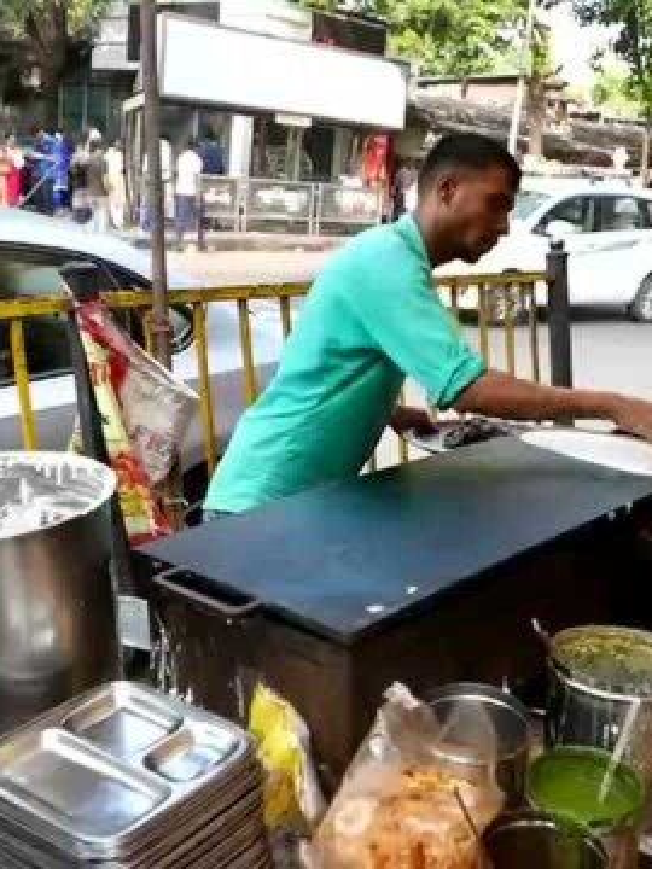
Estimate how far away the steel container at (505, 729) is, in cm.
149.6
